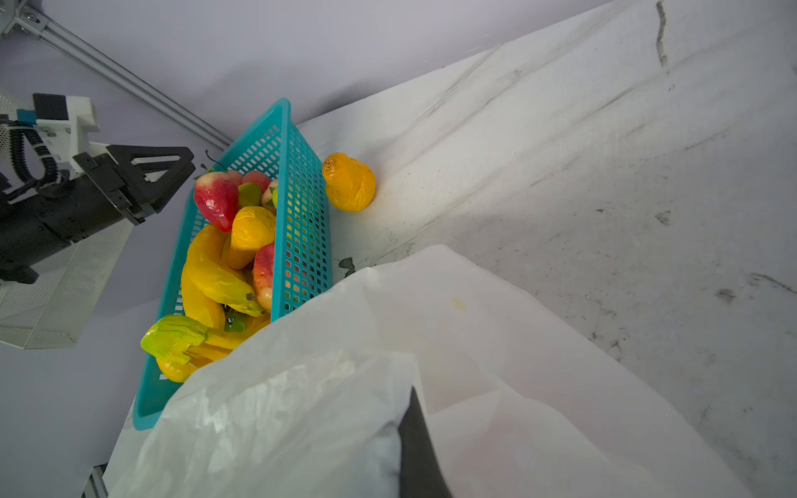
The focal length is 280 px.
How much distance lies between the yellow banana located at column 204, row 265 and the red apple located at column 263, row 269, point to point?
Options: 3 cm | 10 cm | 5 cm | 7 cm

10 cm

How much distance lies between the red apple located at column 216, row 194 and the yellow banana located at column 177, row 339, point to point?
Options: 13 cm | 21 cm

21 cm

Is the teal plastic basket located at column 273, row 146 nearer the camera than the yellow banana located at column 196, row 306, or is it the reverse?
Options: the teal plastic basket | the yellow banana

the yellow banana

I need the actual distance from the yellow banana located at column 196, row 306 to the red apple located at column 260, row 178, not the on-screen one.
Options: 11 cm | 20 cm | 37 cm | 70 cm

20 cm

